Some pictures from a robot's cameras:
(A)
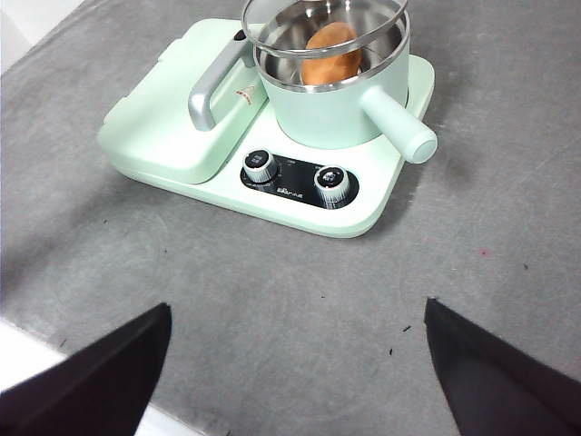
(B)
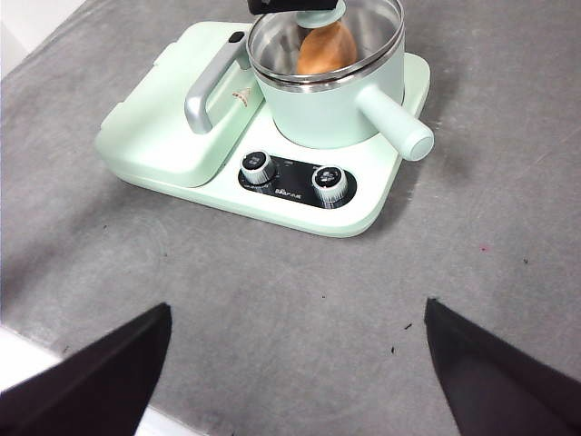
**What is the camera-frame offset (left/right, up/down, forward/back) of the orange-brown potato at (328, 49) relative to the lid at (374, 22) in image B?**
Left 4.9 centimetres, down 3.7 centimetres and back 2.2 centimetres.

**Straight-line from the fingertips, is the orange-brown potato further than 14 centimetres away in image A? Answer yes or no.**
Yes.

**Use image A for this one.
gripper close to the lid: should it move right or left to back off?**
Right.

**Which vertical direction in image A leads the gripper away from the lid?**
Down.

